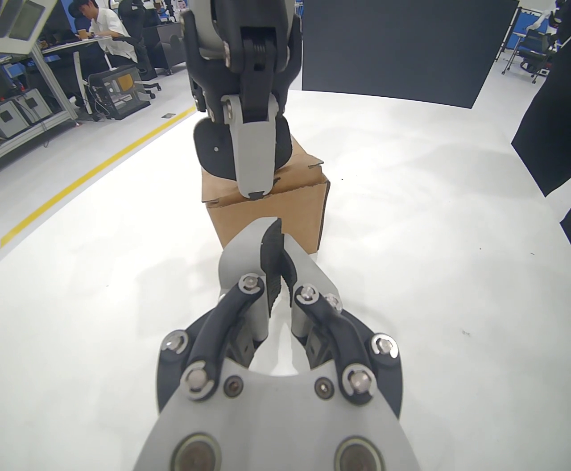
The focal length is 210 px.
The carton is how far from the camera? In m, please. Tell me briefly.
It's 0.159 meters away.

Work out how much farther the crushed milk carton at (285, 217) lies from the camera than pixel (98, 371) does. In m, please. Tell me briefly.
No crushed milk carton in view, so I can't say.

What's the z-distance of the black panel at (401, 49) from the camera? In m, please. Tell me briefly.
0.757 meters, roughly.

